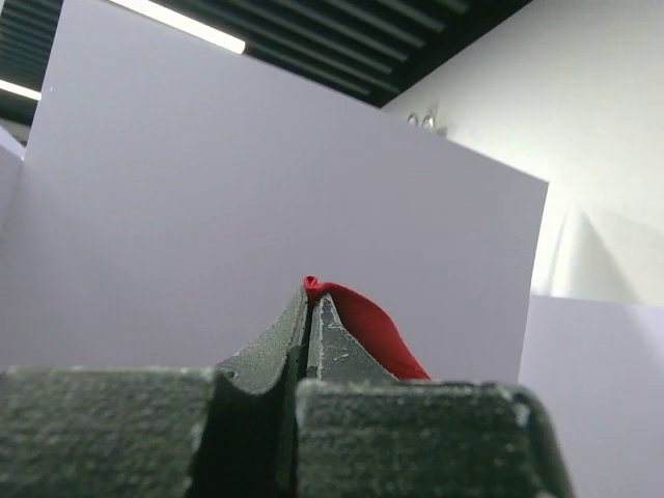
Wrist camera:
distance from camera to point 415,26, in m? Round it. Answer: 2.33 m
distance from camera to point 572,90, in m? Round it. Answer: 1.34 m
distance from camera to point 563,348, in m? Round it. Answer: 1.00 m
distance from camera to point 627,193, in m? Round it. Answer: 1.07 m
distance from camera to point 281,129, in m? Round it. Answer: 0.86 m
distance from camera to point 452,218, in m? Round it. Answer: 1.01 m
